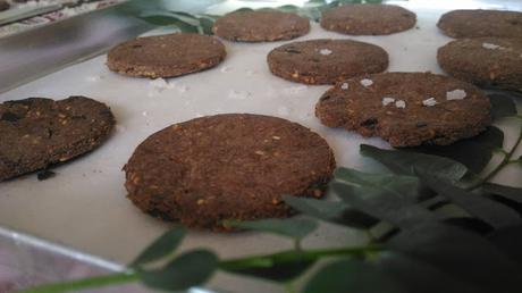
Depth to the thin green stem at (295, 257), please. Reply in plain English.
Estimated at 19.2 centimetres.
The length of the round brown biscuit at (226, 168) is what? Reply in plain English.
It's 7.0 centimetres long.
